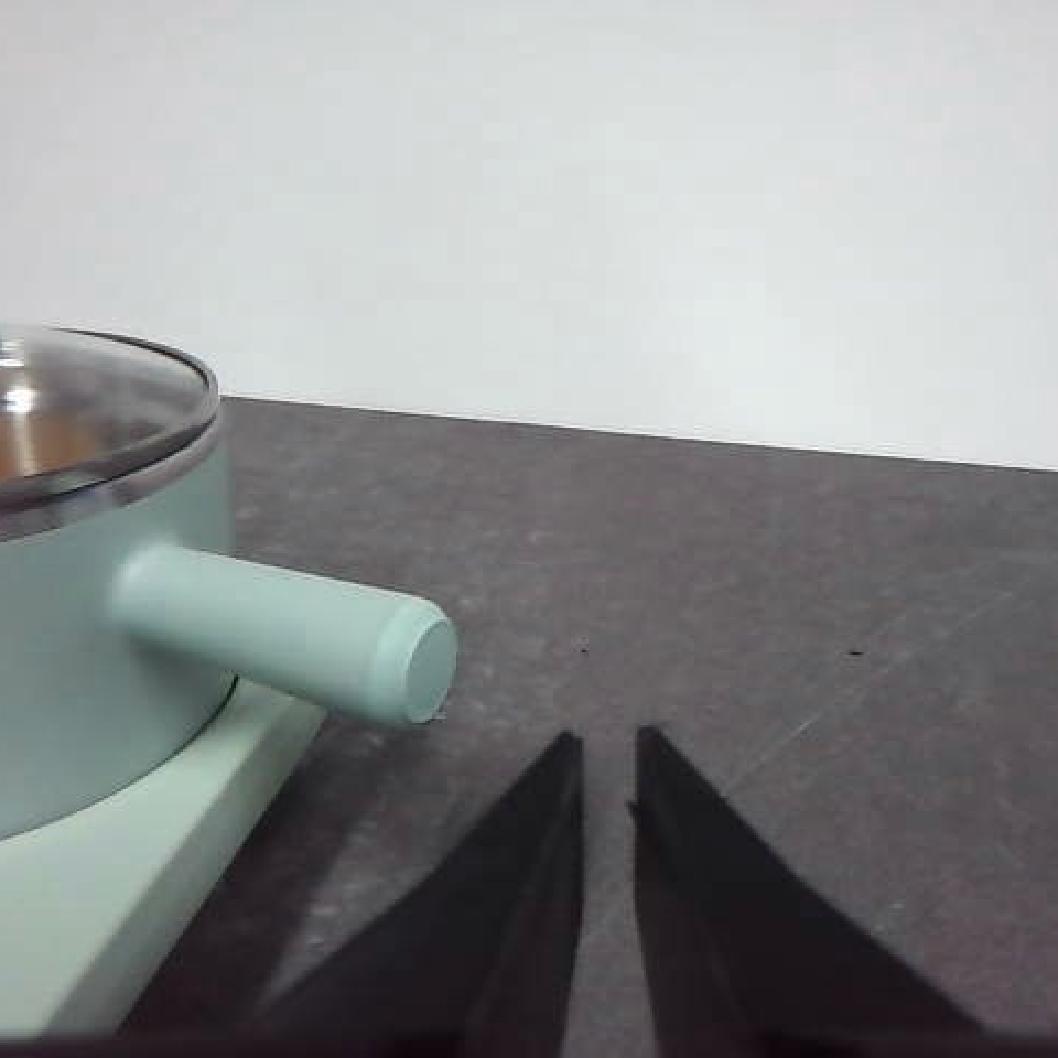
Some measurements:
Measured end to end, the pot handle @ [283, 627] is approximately 8.7 centimeters.
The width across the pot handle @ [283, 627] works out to 2.8 centimeters.
